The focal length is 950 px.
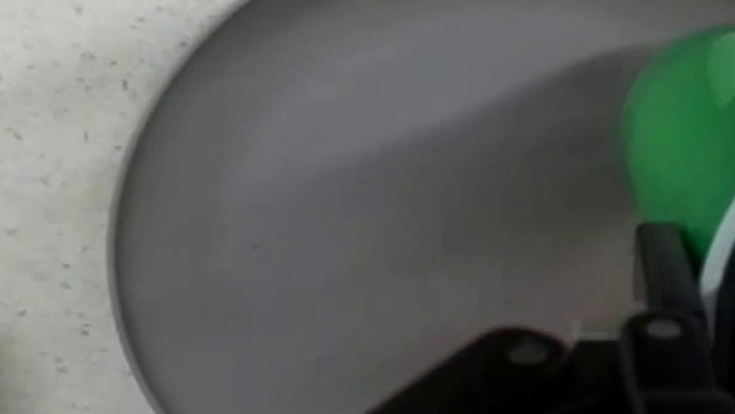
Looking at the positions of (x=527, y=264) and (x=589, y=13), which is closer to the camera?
(x=589, y=13)

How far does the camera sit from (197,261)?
333 mm

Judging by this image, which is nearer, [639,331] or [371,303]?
[639,331]

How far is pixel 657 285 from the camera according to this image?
0.139 m

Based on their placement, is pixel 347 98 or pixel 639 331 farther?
pixel 347 98

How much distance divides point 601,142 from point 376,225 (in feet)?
0.265

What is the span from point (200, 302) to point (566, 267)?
0.417ft

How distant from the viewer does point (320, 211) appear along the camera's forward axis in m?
0.323

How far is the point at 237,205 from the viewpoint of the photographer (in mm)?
323

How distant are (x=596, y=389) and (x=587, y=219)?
0.205 meters

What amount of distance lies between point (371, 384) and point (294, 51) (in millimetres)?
131

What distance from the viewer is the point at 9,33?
0.996 ft

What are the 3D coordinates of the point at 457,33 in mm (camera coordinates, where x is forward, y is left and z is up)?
(289, -28, 53)

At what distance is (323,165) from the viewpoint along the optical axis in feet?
1.033

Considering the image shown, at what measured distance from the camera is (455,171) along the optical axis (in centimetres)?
31.2

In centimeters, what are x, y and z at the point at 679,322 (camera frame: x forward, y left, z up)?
(12.3, -4.2, -1.5)

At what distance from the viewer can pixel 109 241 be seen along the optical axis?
316mm

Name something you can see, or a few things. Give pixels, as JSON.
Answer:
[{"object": "green plastic cup", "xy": [710, 117]}]
